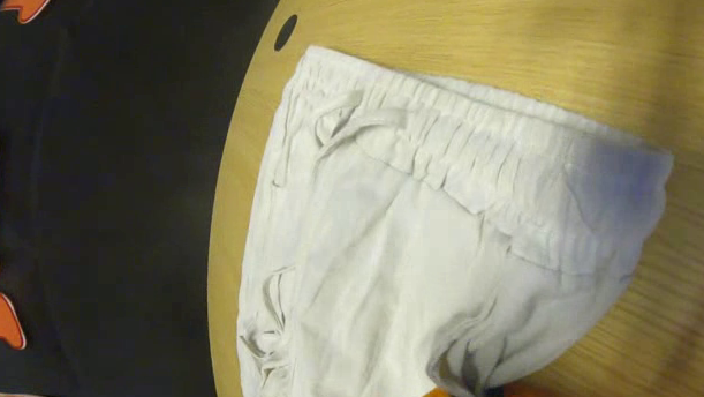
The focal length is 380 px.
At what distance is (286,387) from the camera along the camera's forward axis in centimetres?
27.3

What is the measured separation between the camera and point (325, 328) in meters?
0.213

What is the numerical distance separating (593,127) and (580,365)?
0.098 meters

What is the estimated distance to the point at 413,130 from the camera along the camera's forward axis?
0.175m

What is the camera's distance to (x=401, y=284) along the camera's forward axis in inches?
6.57

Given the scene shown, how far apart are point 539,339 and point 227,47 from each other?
563 millimetres

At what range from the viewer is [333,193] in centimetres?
22.1

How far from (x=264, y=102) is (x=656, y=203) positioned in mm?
421

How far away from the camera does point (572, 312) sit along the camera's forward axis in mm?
102

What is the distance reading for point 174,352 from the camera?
0.626 m

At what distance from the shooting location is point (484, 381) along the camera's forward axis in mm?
117

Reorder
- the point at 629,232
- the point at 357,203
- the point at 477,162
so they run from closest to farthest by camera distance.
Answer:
1. the point at 629,232
2. the point at 477,162
3. the point at 357,203

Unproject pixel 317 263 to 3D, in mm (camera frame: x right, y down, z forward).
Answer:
(-23, 45, 226)

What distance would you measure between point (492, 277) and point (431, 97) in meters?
0.101

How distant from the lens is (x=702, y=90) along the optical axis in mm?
71

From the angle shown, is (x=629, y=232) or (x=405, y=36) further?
(x=405, y=36)

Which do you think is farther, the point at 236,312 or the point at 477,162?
the point at 236,312

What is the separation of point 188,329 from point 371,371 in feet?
1.969

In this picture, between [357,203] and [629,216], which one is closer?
[629,216]

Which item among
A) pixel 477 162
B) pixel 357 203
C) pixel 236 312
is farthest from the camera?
pixel 236 312

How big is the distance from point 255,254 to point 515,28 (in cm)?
29.9

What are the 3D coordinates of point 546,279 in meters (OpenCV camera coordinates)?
(0.064, 0.031, 0.108)

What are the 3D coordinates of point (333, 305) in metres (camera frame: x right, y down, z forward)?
(-0.013, 0.069, 0.208)
